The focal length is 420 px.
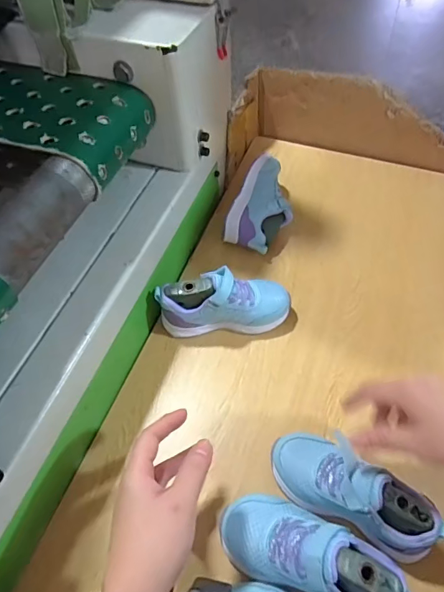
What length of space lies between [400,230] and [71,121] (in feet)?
1.690

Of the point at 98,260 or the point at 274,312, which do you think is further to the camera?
the point at 274,312

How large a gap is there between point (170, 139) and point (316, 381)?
36.4 centimetres

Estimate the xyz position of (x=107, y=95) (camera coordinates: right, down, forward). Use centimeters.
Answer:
(-12.9, -22.6, 47.6)

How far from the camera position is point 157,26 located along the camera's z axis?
468mm

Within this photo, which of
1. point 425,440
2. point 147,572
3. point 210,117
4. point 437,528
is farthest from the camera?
point 210,117

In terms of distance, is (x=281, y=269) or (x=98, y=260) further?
(x=281, y=269)

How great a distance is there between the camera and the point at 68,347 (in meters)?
0.434

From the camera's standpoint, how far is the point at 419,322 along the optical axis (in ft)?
1.932

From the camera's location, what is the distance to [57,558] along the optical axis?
437 millimetres

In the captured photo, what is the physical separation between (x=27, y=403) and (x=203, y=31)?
45.0 centimetres

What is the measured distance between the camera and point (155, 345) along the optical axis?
0.573m

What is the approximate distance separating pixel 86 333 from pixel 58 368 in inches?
1.73

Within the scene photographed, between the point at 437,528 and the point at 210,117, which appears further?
the point at 210,117

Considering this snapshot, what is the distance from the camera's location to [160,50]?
450mm

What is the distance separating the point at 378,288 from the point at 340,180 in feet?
0.771

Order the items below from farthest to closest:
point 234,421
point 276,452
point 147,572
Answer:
point 234,421
point 276,452
point 147,572

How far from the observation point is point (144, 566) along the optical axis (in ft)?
0.976

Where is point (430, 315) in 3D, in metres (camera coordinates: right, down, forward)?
(0.294, 0.027, 0.594)

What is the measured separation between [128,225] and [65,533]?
343 millimetres

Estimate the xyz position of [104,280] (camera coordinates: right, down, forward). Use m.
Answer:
(-0.131, -0.018, 0.474)

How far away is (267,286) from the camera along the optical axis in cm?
57.1

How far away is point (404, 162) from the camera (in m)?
0.748
